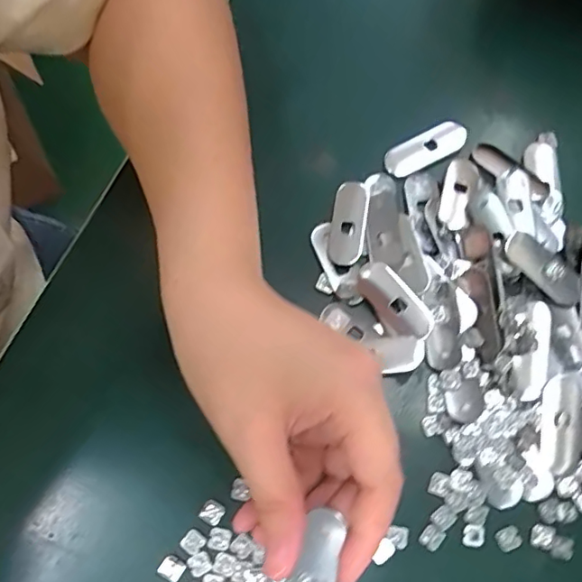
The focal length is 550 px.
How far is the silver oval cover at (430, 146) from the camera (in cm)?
32.0
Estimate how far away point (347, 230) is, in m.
0.311
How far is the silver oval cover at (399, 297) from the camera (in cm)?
29.6
